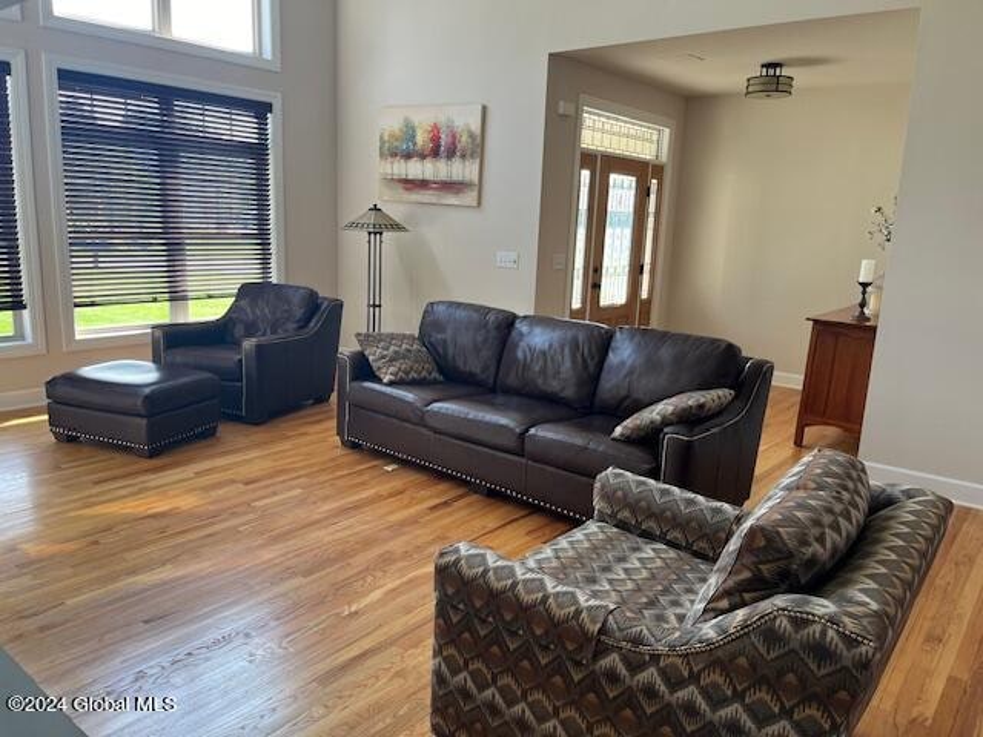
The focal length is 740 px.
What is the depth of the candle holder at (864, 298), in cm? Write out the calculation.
Opposite edges: (865, 281), (861, 321)
Actual size ≈ 27.3 cm
Size in pixels = √((865 − 861)² + (321 − 281)²) = 40 px
Distance = focal length × actual size ÷ size in pixels = 740 × 27.3 ÷ 40 = 505.1 cm
